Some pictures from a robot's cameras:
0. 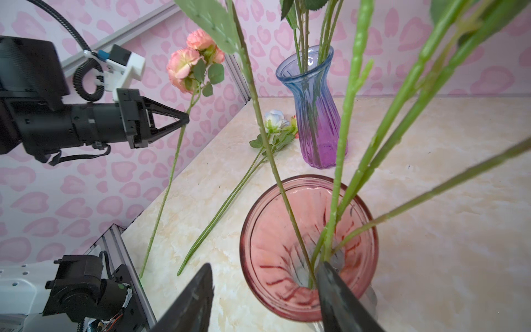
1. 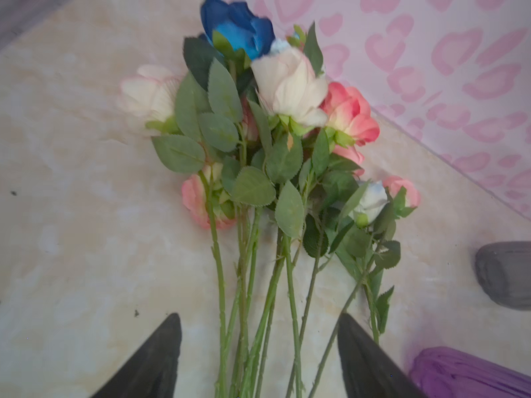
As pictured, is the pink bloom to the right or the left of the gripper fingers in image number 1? right
